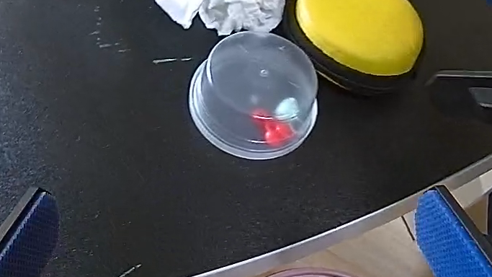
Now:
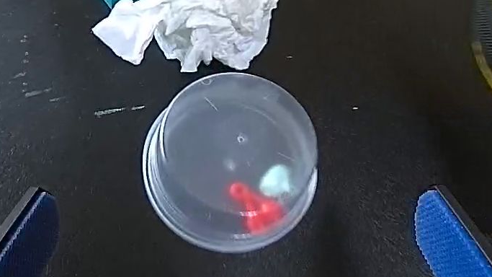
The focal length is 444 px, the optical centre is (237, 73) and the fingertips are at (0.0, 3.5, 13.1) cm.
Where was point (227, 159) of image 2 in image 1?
[252, 91]
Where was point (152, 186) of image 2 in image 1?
[197, 107]
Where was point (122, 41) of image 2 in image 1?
[177, 10]
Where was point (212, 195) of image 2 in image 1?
[243, 110]
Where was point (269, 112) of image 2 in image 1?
[284, 58]
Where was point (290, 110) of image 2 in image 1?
[299, 58]
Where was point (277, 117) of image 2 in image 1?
[289, 62]
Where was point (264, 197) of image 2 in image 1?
[277, 120]
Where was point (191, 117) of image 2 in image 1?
[229, 55]
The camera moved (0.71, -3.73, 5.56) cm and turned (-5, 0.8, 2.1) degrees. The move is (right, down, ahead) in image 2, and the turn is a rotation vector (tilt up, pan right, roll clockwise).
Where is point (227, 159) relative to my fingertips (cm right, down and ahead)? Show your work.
Match in image 1: (252, 91)
Lens distortion: small
Without the rotation = (252, 91) rotated by (5, -0.8, -2.1) degrees = (246, 52)
Shift in y = 52 - 159 = -107 px
Pixels from centre = 52 - 73 = -21 px
Depth = (focal length × move down - pixels from centre × move ahead) / shift = (444 × (-3.73) - (-21) × 5.56) / (-107) = (-1656.12 - (-116.76)) / (-107) = -1539.36 / (-107) = 14.4 cm
Right of the camera = (x - centre x) × depth / focal length = (227 - 237) × 14.4 / 444 = -0.3 cm
Down from the camera = (y - centre y) × depth / focal length = (159 - 73) × 14.4 / 444 = 2.8 cm
From the fingertips = (right, down, depth) - fingertips = (-0.3, 2.8, 14.4) - (0.0, 3.5, 13.1) = (-0.3, -0.7, 1.3) cm
If I closed now, would that point be between the fingertips? maybe
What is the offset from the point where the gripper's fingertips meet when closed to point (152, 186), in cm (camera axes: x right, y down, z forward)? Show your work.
Match in image 1: (197, 107)
Lens distortion: small
Without the rotation = (197, 107) rotated by (5, -0.8, -2.1) degrees = (191, 70)
Shift in y = 70 - 186 = -116 px
Pixels from centre = 70 - 73 = -3 px
Depth = (focal length × move down - pixels from centre × move ahead) / shift = (444 × (-3.73) - (-3) × 5.56) / (-116) = (-1656.12 - (-16.68)) / (-116) = -1639.44 / (-116) = 14.1 cm
Right of the camera ≈ -2.8 cm
Down from the camera ≈ 3.7 cm
From the fingertips = (right, down, depth) - fingertips = (-2.8, 3.7, 14.1) - (0.0, 3.5, 13.1) = (-2.8, 0.2, 1.0) cm
If I closed now, would that point be between the fingertips? maybe
